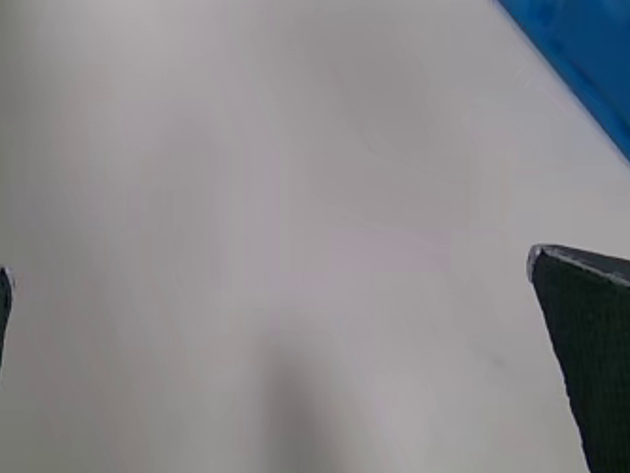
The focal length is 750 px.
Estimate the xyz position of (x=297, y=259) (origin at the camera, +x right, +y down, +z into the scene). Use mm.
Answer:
(-6, 7, 221)

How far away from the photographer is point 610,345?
0.088 m

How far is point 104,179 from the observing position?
0.231m

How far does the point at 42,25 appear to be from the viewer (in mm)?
276

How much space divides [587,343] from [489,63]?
0.224 m

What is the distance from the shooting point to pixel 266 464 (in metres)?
0.180

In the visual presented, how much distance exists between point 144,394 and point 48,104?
0.119m

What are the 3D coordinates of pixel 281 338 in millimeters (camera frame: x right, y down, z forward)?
(-9, 27, 203)

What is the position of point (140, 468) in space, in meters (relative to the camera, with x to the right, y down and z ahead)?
(-0.041, 0.055, 0.173)

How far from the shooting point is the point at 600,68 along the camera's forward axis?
0.281 meters

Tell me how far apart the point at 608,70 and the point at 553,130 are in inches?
1.09

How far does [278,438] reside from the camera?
0.605 feet

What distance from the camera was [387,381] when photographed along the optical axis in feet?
0.653

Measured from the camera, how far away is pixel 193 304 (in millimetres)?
205

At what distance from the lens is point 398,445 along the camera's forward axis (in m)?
0.188
